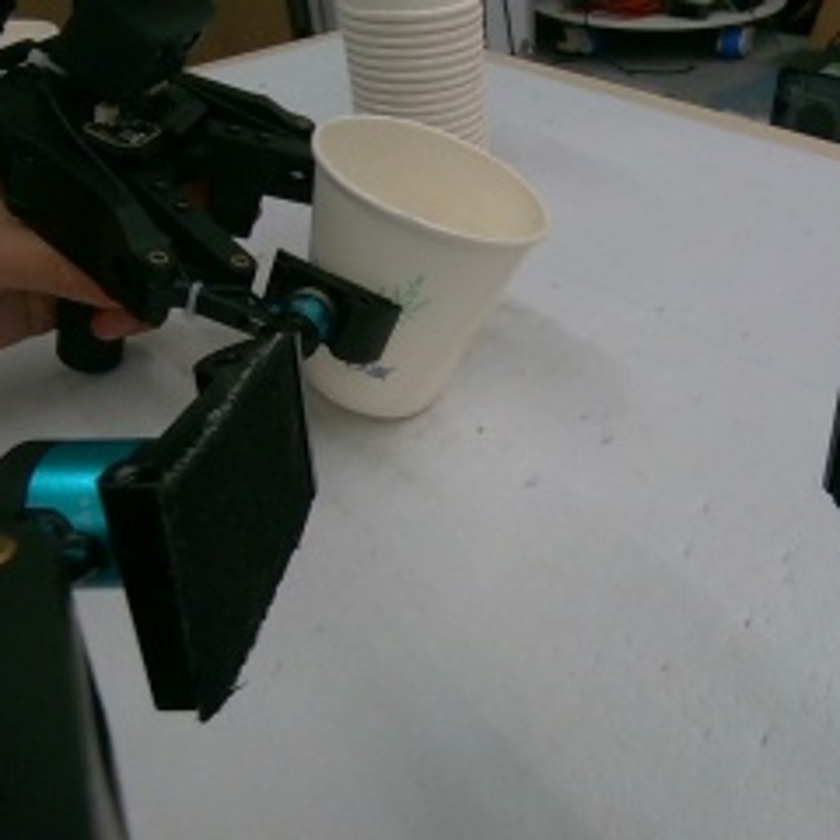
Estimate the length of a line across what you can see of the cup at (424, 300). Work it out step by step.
Physical size ≈ 10.0 cm
Opposite edges: (421, 412), (430, 129)
Apparent size = sqrt((430 - 421)^2 + (412 - 129)^2) = 283 px
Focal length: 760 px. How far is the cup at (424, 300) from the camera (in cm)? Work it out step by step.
Distance = focal length * physical size / apparent size = 760 * 10.0 / 283 = 26.9 cm
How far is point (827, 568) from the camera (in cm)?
22.0
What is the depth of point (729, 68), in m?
2.762
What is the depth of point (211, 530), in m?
0.080
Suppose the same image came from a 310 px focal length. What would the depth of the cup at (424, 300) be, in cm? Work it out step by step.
Distance = focal length * physical size / apparent size = 310 * 10.0 / 283 = 11.0 cm
